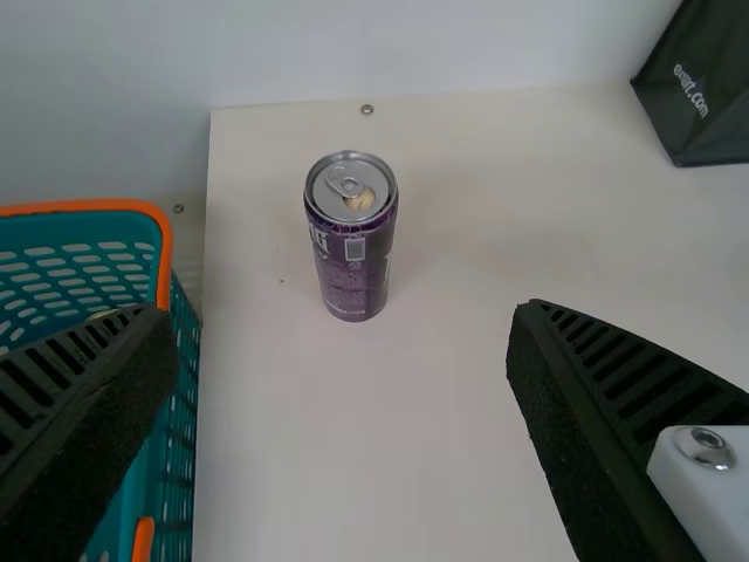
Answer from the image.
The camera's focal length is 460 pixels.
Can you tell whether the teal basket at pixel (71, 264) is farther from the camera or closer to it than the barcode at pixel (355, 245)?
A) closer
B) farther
B
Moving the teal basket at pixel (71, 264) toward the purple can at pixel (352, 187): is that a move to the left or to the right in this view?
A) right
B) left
A
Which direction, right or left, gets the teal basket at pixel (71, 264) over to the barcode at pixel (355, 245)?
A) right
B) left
A
